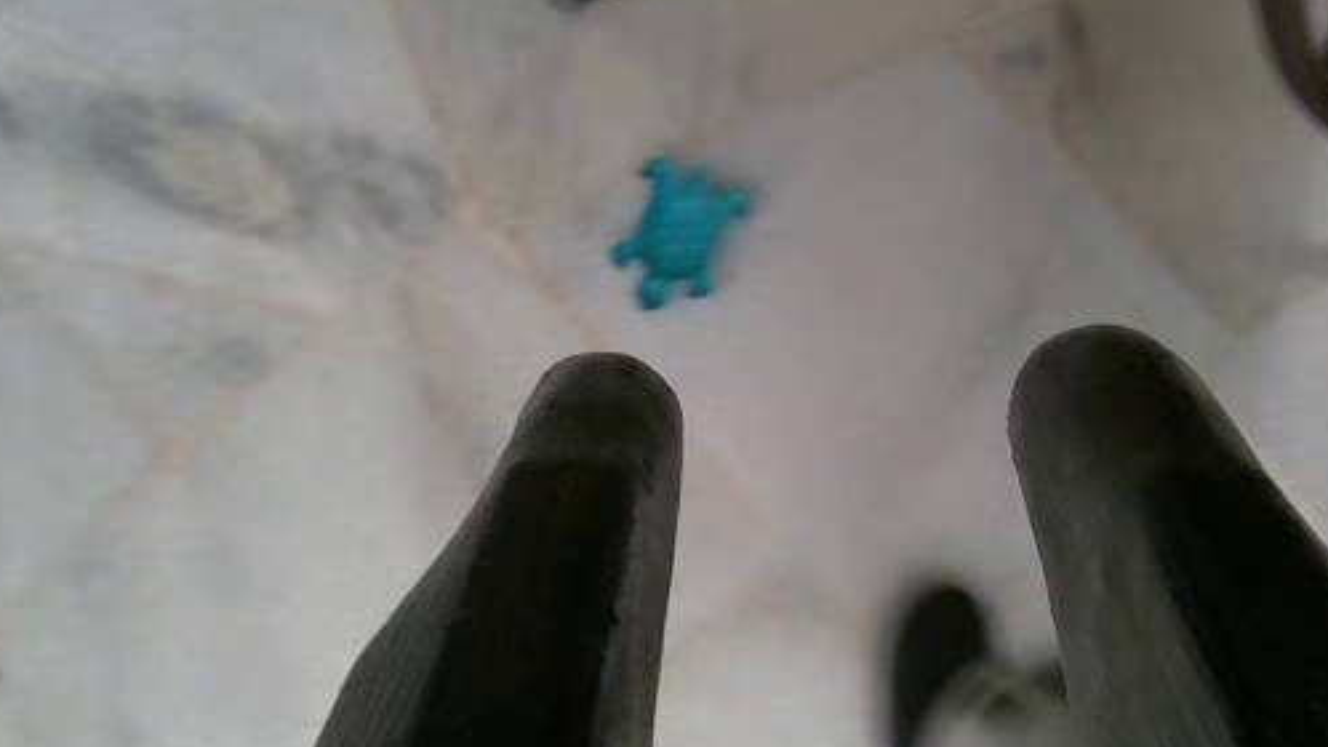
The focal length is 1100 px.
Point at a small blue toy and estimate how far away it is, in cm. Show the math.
Pixel: (684, 228)
Opposite edges: (640, 306), (703, 174)
Apparent size = sqrt((703 - 640)**2 + (306 - 174)**2) = 146 px
Real size ~ 9.0 cm
Distance = focal length * real size / apparent size = 1100 * 9.0 / 146 = 67.8 cm
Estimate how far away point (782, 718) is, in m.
0.644
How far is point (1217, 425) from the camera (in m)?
0.086
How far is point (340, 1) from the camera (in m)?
0.701
